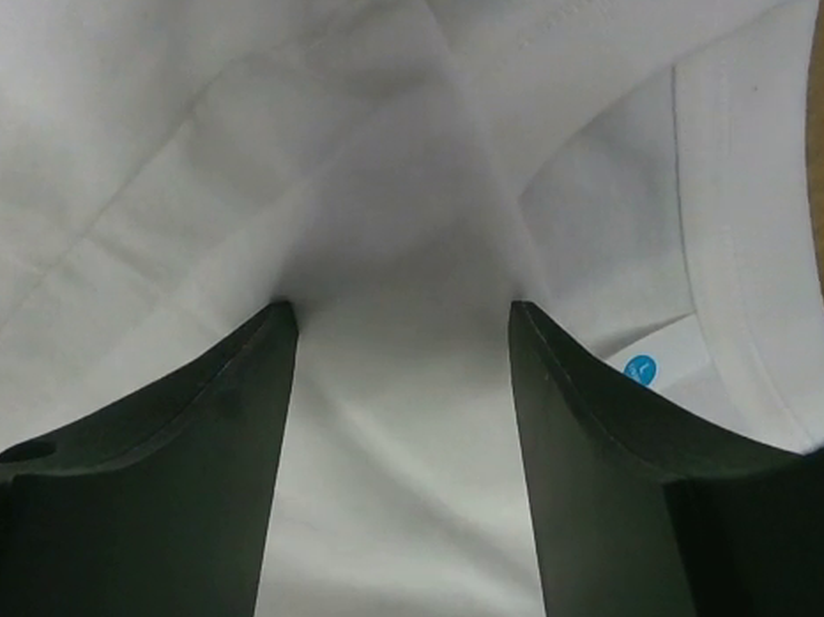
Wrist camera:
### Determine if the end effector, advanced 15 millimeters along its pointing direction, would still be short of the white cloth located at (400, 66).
yes

